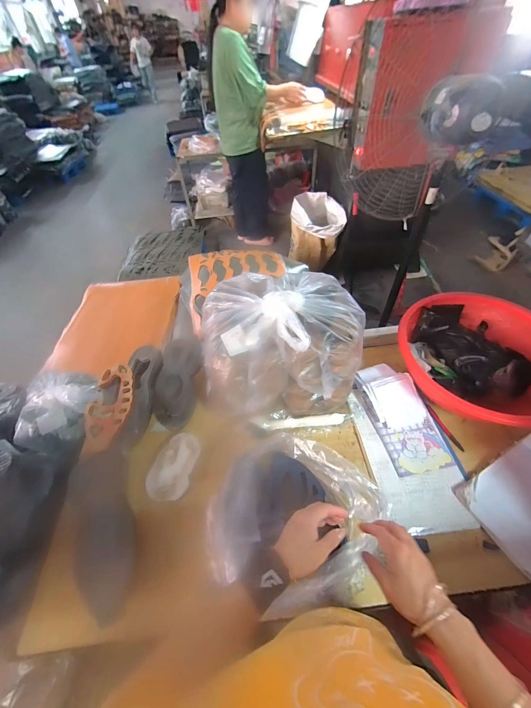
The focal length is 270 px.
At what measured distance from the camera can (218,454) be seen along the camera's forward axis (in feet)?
2.252

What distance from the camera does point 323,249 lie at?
2.232m

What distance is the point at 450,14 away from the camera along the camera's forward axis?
1001mm

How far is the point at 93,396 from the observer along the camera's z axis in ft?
2.525

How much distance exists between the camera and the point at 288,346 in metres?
0.595

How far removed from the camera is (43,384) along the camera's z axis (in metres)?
0.808

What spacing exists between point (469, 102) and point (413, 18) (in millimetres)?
691

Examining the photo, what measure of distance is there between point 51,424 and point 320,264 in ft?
7.058

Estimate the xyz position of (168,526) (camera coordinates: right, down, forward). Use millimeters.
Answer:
(-221, 392, 614)

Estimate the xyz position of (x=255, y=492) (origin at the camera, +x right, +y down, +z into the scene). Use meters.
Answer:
(-0.020, 0.279, 0.544)

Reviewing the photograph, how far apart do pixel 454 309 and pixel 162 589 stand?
1080 millimetres

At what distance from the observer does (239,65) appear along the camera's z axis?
67.91 inches

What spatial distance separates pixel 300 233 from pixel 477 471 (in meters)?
1.944

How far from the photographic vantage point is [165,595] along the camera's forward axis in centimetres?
55.3

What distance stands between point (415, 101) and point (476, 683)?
5.483 feet

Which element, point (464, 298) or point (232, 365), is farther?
point (464, 298)

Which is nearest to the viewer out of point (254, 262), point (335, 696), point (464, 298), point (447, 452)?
point (335, 696)

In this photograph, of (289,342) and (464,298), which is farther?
(464,298)

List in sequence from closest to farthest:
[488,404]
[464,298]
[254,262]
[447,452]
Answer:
[447,452] → [488,404] → [464,298] → [254,262]

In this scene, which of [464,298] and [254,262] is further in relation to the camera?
[254,262]

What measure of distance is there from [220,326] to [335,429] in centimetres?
40.6

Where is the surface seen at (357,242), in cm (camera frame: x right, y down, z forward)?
(73.7, -89.1, 216.4)

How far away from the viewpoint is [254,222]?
2.564 meters
